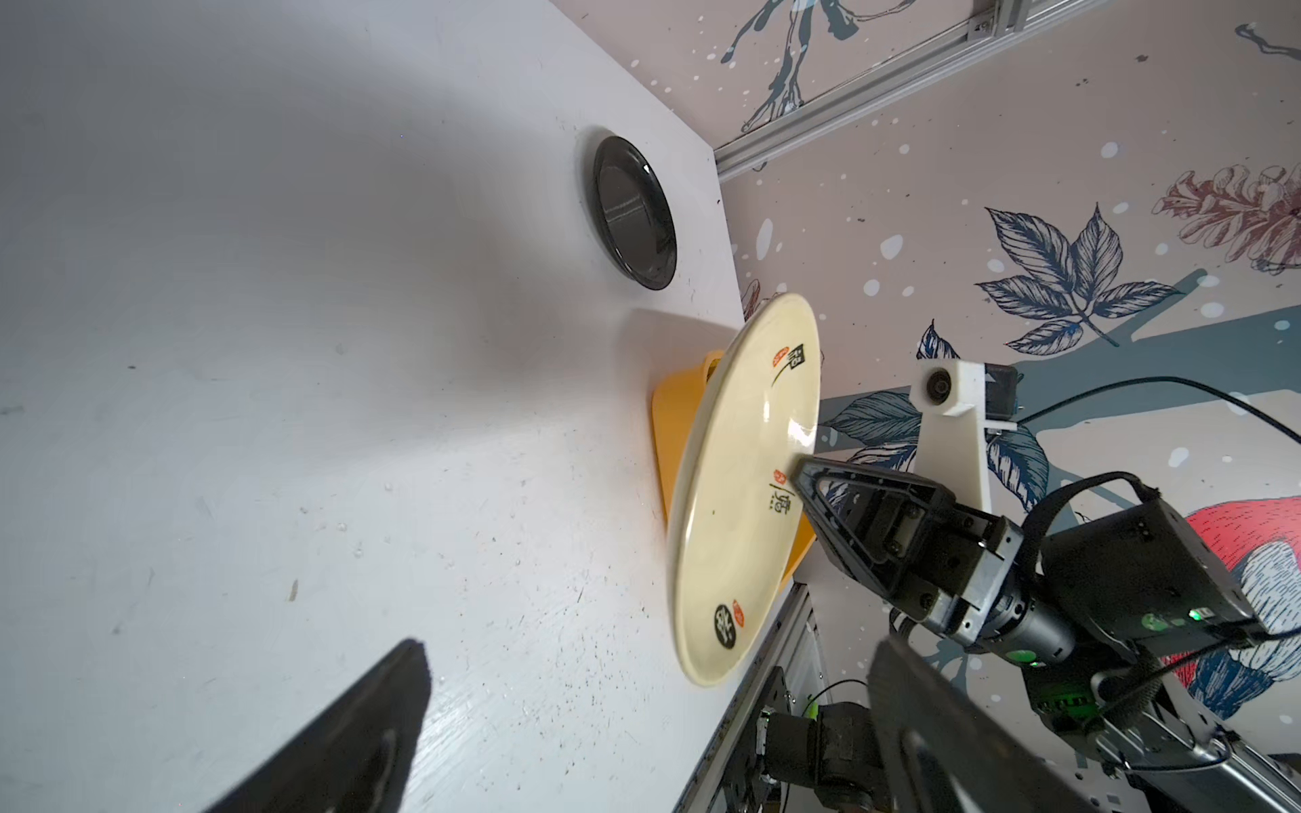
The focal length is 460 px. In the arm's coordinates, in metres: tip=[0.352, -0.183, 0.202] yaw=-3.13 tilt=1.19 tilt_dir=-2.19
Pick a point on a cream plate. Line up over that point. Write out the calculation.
Cream plate: pixel (734, 517)
Where the gripper would land: (266, 630)
Error right in the image ≈ 0.117 m
Error up in the image ≈ 0.044 m
Image right, in the arm's axes = (cos(yaw), sin(yaw)) = (cos(-3.13), sin(-3.13)) = (-1.000, -0.012)
Image up, in the arm's axes = (-sin(yaw), cos(yaw)) = (0.012, -1.000)
Move = error right × image right + error up × image up = 0.117 × (-1.000, -0.012) + 0.044 × (0.012, -1.000) = (-0.116, -0.045) m
Goal = tip + move = (0.352, -0.183) + (-0.116, -0.045) = (0.236, -0.228) m
Length of the move = √((-0.116)² + (-0.045)²) = 0.124 m
Lined up to begin with (within 0.02 m)? 0.124 ≥ 0.02, so no
